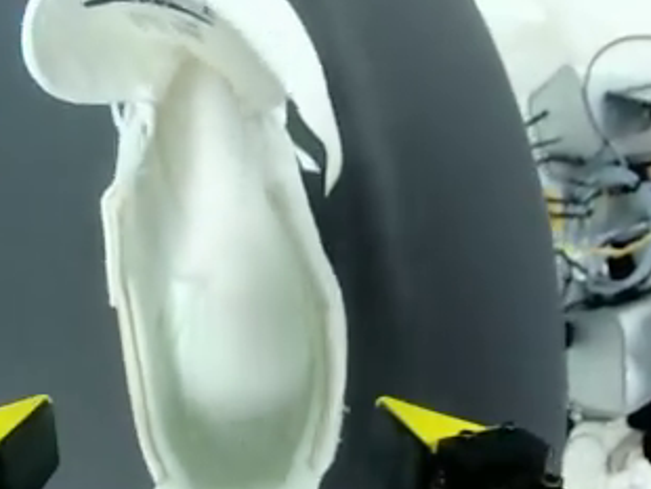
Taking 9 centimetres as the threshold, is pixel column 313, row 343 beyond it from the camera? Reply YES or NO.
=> YES
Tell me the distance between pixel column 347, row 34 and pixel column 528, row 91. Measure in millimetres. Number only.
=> 1132
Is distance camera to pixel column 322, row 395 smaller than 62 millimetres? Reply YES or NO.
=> NO
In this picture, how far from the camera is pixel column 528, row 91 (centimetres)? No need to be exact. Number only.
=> 117
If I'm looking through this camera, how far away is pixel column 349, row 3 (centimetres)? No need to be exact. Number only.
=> 27
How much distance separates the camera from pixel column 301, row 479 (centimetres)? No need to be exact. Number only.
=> 13
